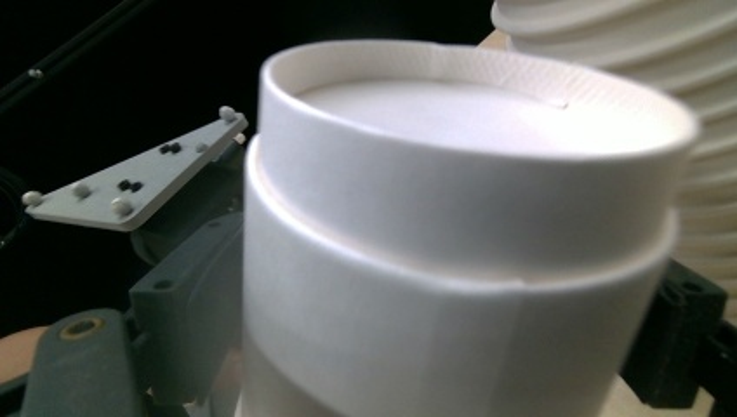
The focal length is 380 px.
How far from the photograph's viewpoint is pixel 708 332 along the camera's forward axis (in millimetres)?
64

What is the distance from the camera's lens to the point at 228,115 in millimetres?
155

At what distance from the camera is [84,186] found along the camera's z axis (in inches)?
5.77

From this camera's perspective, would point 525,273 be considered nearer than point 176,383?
Yes

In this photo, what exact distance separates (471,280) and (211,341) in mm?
53

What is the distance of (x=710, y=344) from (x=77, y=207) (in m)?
0.185

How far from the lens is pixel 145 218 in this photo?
131 millimetres

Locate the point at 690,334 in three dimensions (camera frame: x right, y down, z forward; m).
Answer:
(0.055, 0.021, 0.063)

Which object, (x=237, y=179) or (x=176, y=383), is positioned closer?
(x=176, y=383)

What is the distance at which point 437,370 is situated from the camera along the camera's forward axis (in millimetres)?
50

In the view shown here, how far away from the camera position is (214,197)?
0.155 meters

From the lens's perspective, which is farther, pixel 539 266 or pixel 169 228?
pixel 169 228

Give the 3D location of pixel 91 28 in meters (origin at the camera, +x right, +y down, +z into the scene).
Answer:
(-0.655, -0.430, 0.890)

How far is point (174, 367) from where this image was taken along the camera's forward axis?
0.067m

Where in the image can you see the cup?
[452, 261]

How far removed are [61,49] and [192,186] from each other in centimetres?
102.9

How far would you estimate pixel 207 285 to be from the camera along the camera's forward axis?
0.232 feet

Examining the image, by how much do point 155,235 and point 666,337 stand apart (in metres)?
0.147
